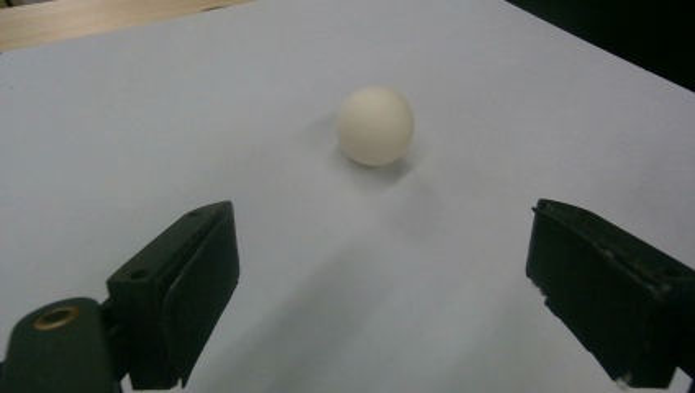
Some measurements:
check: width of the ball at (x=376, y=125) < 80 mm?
yes

